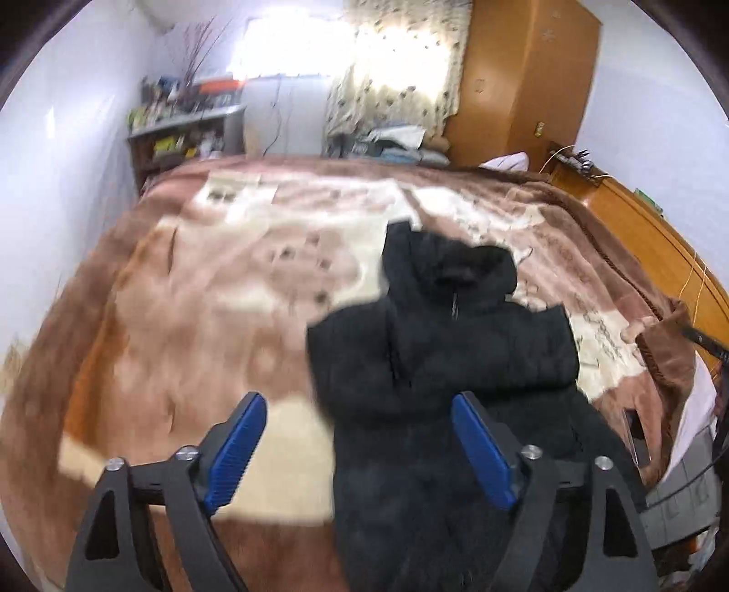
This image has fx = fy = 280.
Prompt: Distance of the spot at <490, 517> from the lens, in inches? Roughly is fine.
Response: 10 inches

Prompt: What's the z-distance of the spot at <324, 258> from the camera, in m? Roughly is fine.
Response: 0.61 meters

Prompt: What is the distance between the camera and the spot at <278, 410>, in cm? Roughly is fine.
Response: 36 centimeters

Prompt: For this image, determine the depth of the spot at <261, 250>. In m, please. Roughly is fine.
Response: 0.60 meters

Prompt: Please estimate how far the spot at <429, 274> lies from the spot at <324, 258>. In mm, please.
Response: 232 millimeters

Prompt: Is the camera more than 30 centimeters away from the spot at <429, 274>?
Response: yes

